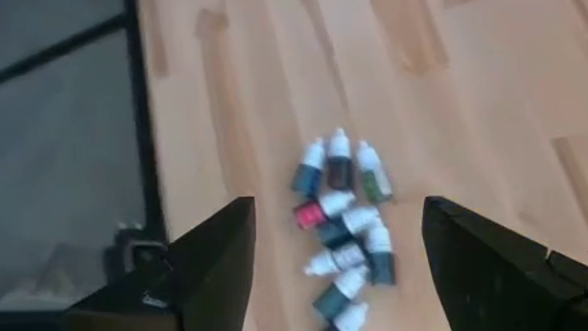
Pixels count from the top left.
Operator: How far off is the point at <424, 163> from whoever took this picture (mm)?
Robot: About 331 millimetres
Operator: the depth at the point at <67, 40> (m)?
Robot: About 1.627 metres
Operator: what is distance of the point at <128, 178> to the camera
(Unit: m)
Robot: About 1.415 metres
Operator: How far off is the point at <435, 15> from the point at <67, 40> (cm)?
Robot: About 163.3 centimetres
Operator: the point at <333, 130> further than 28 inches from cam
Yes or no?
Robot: No
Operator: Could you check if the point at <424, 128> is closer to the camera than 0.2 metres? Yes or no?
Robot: No
